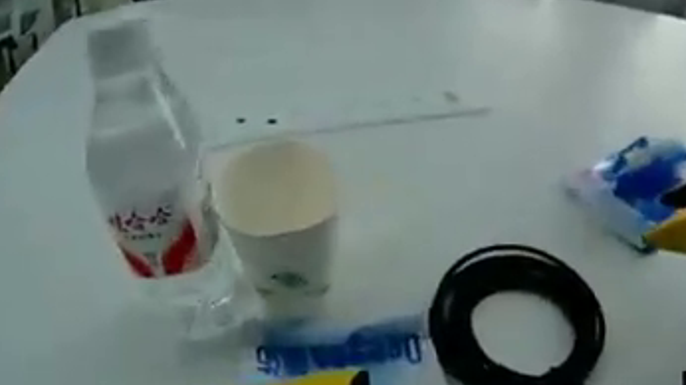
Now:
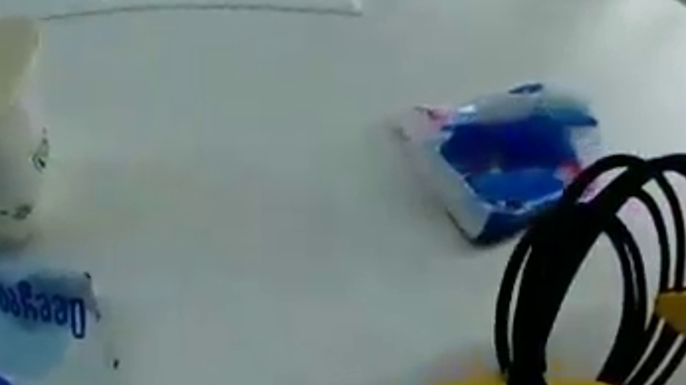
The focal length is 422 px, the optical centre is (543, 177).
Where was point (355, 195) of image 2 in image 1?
[559, 238]
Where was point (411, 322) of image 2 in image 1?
[625, 307]
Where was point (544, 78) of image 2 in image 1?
[643, 131]
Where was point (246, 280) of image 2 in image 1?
[513, 306]
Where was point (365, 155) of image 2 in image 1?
[552, 212]
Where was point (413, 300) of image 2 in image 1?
[621, 294]
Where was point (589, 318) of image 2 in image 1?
out of view
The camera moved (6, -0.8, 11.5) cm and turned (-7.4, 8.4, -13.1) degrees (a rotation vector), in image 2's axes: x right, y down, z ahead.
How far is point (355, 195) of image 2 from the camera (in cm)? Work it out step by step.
Same point in image 1: (559, 238)
Lens distortion: too large to triangulate
Depth by eye ≈ 21.3 cm
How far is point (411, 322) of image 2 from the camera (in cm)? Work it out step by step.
Same point in image 1: (625, 307)
Lens distortion: too large to triangulate
Depth by eye ≈ 18.5 cm
